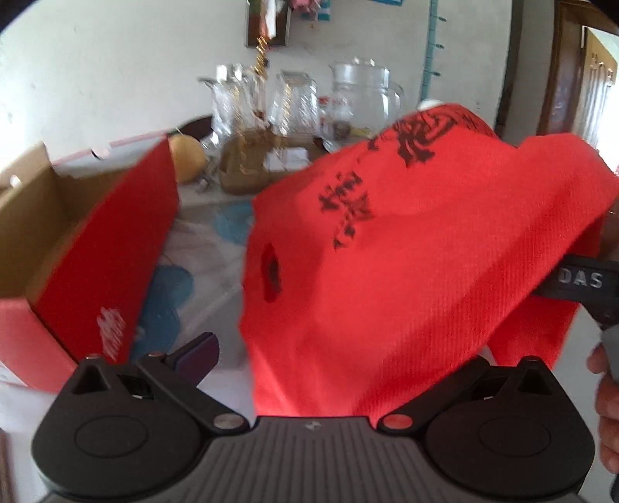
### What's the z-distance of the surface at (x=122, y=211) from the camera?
approx. 23.2 cm

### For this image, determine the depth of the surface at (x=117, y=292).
approx. 21.6 cm

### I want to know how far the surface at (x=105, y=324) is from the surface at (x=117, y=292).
approx. 3.7 cm

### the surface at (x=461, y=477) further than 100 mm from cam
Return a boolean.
false

